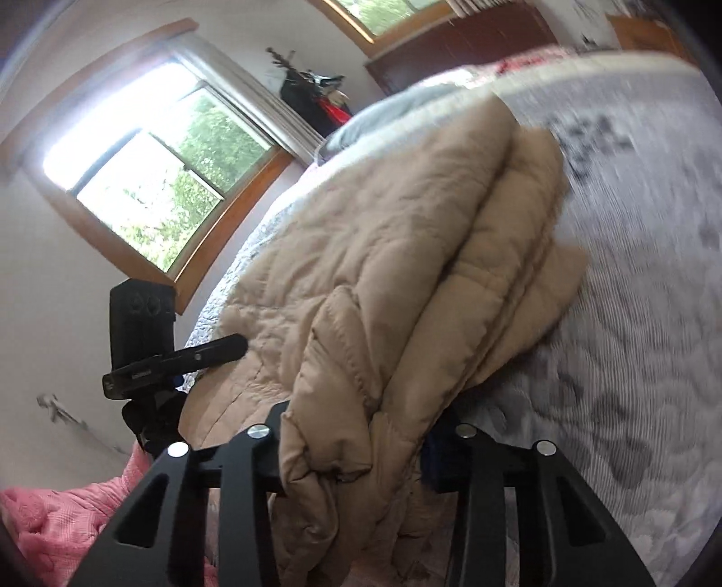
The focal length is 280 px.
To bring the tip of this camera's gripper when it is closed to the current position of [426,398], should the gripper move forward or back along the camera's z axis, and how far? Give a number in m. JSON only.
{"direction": "back", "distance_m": 0.046}

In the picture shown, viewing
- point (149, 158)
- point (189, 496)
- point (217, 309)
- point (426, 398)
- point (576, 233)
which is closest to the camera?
point (189, 496)

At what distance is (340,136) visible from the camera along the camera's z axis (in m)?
1.033

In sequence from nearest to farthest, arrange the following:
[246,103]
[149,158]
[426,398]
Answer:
[426,398], [149,158], [246,103]

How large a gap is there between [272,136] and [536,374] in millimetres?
2351

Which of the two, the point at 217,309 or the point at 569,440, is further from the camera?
the point at 217,309

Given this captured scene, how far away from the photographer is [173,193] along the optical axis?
144.7cm

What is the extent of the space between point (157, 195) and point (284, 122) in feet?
3.657

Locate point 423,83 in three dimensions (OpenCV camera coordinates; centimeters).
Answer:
(55.6, -199.0, 179.2)

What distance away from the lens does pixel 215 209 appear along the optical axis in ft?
5.329

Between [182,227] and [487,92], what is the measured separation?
1.820 metres

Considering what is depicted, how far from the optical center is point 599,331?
0.339 ft

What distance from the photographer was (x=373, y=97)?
222.6 centimetres

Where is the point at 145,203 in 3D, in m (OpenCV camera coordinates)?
(-1.399, -0.693, 1.315)

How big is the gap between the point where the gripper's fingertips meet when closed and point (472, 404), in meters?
0.063

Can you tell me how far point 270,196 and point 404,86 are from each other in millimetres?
1713

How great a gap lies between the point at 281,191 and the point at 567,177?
2.058 meters

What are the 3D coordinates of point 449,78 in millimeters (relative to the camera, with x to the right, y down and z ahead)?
(704, -1840, 1551)

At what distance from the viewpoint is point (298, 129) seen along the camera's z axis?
1.848 meters

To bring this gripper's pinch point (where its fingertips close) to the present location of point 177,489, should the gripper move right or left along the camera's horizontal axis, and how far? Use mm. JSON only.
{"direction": "left", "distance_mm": 50}

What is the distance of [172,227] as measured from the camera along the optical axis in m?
1.458

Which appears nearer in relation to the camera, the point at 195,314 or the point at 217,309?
the point at 217,309

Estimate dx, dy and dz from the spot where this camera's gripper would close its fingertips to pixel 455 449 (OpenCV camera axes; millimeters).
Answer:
(29, 8, -52)

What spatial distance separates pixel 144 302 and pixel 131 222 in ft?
5.617

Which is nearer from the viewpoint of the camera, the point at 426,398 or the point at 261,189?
the point at 426,398

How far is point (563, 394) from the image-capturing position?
0.104 meters

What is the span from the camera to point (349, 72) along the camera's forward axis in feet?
6.738
